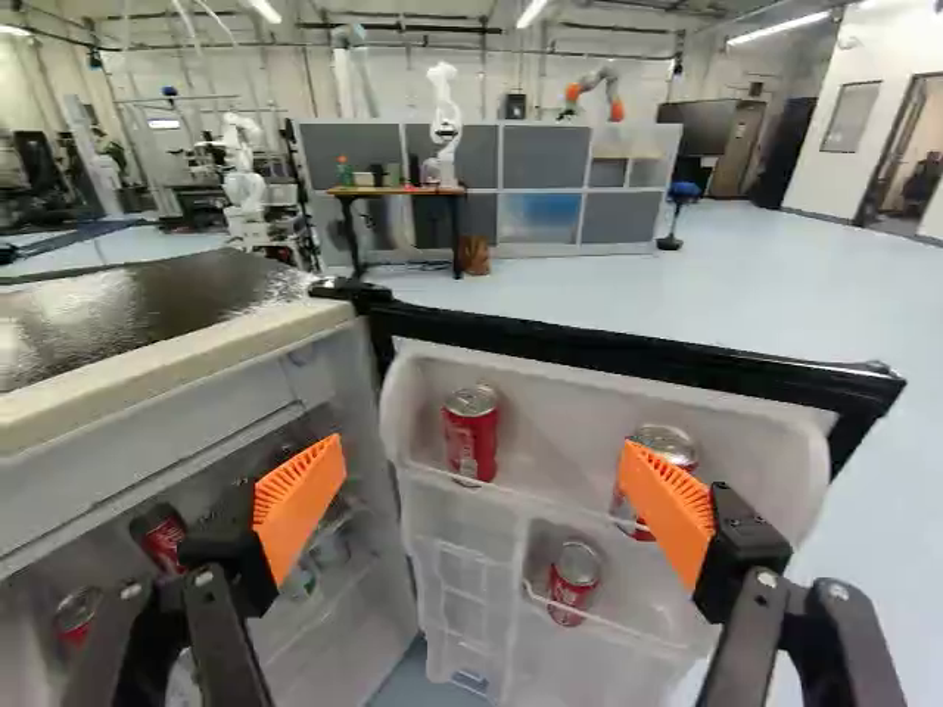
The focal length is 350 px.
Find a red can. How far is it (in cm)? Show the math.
Location: (472, 433)
Edge pixels: (469, 388), (469, 476)
Apparent size = 476 − 388 = 88 px
True size ≈ 9.7 cm
Depth = focal length × true size ÷ apparent size = 350 × 9.7 ÷ 88 = 38.6 cm
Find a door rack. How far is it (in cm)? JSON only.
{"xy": [442, 508], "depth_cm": 44.4}
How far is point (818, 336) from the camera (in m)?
2.198
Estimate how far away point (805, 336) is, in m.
2.198
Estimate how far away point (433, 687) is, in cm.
70.4
